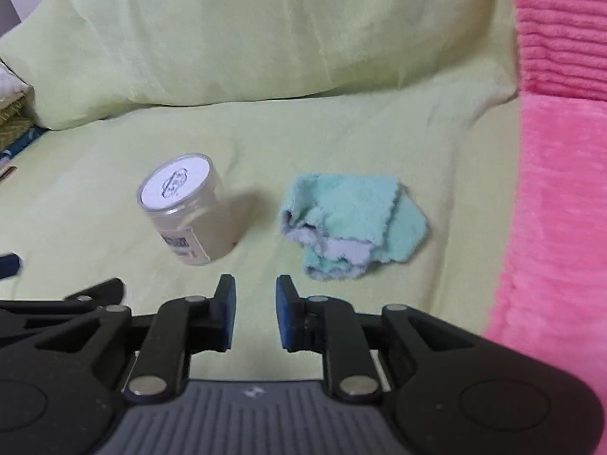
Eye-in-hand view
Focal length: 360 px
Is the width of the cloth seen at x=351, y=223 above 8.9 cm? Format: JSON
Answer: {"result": true}
